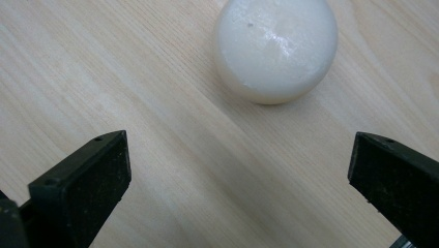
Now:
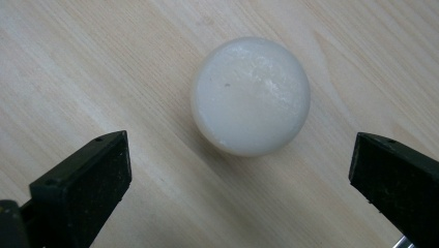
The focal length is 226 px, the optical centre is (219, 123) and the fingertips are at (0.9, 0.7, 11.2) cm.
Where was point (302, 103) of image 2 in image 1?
[328, 44]
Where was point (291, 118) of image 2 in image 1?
[317, 57]
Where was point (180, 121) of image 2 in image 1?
[202, 76]
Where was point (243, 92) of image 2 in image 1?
[266, 33]
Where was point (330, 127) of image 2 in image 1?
[359, 79]
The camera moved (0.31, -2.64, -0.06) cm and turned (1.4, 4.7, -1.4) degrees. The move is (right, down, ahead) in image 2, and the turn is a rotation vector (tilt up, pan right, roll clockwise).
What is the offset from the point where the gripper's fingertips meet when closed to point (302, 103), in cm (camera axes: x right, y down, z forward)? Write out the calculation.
Same point in image 1: (328, 44)
Lens distortion: small
With the camera's turn undone = (328, 44) rotated by (-1.4, -4.7, 1.4) degrees = (307, 55)
Shift in y = 55 - 103 = -48 px
Pixels from centre = 55 - 123 = -68 px
Depth = (focal length * move down - pixels from centre * move ahead) / shift = (226 * (-2.64) - (-68) * (-0.06)) / (-48) = (-596.64 - 4.08) / (-48) = -600.72 / (-48) = 12.5 cm
Right of the camera = (x - centre x) * depth / focal length = (302 - 219) * 12.5 / 226 = 4.6 cm
Down from the camera = (y - centre y) * depth / focal length = (103 - 123) * 12.5 / 226 = -1.1 cm
Offset = (right, down, depth) - fingertips = (4.6, -1.1, 12.5) - (0.9, 0.7, 11.2) = (3.7, -1.8, 1.3) cm
Between the fingers? no
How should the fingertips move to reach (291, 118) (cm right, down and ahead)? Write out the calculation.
Same point in image 1: (317, 57)
Lens distortion: small
With the camera's turn undone = (317, 57) rotated by (-1.4, -4.7, 1.4) degrees = (297, 67)
Shift in y = 67 - 118 = -51 px
Pixels from centre = 67 - 123 = -56 px
Depth = (focal length * move down - pixels from centre * move ahead) / shift = (226 * (-2.64) - (-56) * (-0.06)) / (-51) = (-596.64 - 3.36) / (-51) = -600 / (-51) = 11.8 cm
Right of the camera = (x - centre x) * depth / focal length = (291 - 219) * 11.8 / 226 = 3.8 cm
Down from the camera = (y - centre y) * depth / focal length = (118 - 123) * 11.8 / 226 = -0.3 cm
Offset = (right, down, depth) - fingertips = (3.8, -0.3, 11.8) - (0.9, 0.7, 11.2) = (2.9, -1.0, 0.6) cm
Between the fingers? maybe
